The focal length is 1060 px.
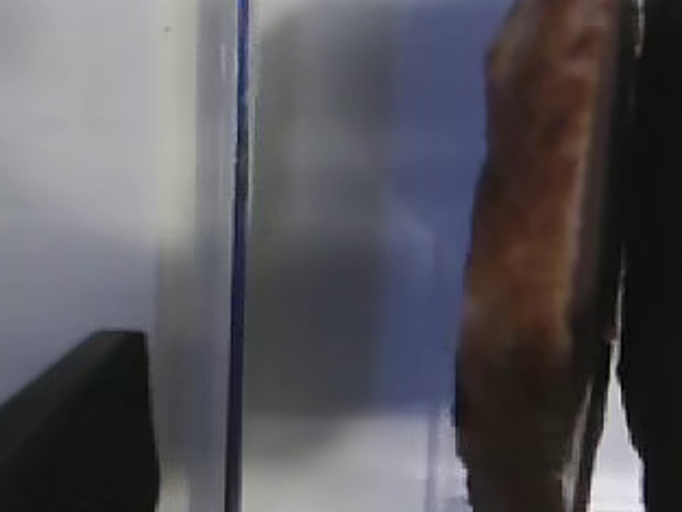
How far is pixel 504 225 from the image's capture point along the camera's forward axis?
0.115m

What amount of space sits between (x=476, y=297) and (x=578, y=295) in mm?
11

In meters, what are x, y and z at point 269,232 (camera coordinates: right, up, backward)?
(-0.014, 0.005, -0.216)

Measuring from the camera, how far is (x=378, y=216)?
0.212 metres

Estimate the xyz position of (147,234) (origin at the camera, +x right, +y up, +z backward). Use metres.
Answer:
(-0.039, 0.005, -0.216)

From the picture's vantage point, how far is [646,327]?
0.138 metres

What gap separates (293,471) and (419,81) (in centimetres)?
8.6

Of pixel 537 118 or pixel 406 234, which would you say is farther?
pixel 406 234

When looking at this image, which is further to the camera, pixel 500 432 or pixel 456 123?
pixel 456 123

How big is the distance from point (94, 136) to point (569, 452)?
0.404 ft

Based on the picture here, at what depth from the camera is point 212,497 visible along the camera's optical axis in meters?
0.230

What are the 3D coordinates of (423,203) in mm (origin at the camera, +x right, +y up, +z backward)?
(16, 10, -211)

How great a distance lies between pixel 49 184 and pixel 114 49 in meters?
0.030

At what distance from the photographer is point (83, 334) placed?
0.730 ft

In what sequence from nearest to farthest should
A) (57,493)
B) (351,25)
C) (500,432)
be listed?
1. (57,493)
2. (500,432)
3. (351,25)

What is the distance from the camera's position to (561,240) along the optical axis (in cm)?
11.3

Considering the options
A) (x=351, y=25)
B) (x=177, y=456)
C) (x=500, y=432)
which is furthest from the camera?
(x=177, y=456)

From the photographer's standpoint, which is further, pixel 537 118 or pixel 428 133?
pixel 428 133

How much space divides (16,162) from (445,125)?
0.085 metres

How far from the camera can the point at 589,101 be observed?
0.113 meters

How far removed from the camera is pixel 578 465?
13.3 cm

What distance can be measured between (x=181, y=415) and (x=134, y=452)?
11.2 centimetres

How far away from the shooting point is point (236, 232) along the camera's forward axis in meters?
0.215
